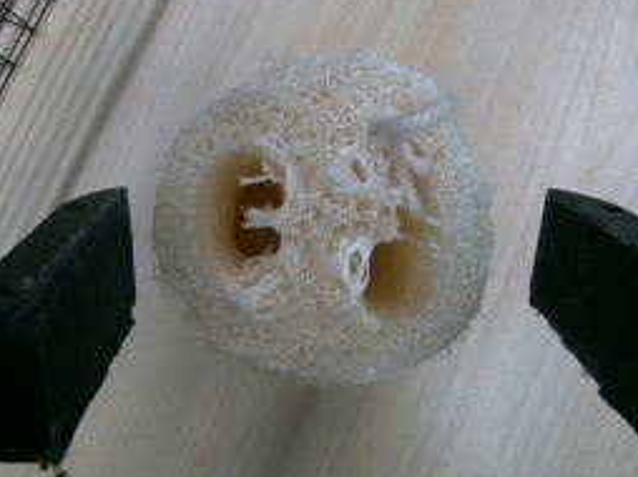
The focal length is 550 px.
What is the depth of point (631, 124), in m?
0.17
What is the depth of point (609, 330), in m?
0.08
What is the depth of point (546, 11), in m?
0.18
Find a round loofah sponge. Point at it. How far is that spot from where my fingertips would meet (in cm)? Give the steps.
Where the fingertips would meet: at (333, 222), depth ≈ 11.4 cm
Round loofah sponge: at (325, 229), depth ≈ 9.6 cm
Forward = object depth - fingertip depth = 9.6 - 11.4 = -1.8 cm
Right of the fingertips ≈ -0.3 cm
Down from the fingertips ≈ 0.0 cm
Distance = √(forward² + right² + down²) = √((-1.8)² + (-0.3)² + 0.0²) = 1.8 cm
